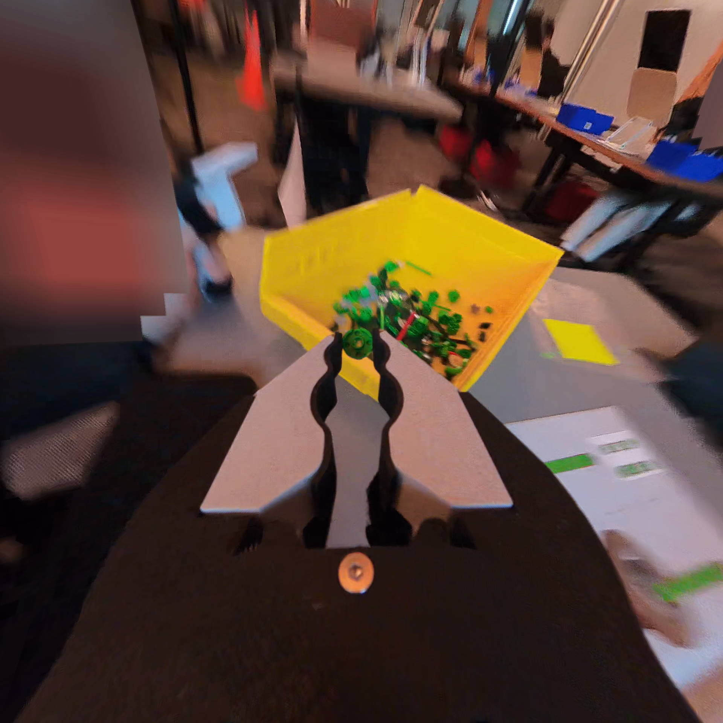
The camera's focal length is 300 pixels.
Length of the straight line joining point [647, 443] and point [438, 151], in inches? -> Just about 181.4 in.
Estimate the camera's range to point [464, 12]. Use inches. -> Approximately 174.8 in.
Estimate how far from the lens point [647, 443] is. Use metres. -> About 0.331 m.
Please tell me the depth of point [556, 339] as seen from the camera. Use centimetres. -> 42.7 cm.
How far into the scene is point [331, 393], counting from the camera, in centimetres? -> That's 10.7 cm.
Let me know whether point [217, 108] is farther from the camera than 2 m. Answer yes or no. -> Yes.
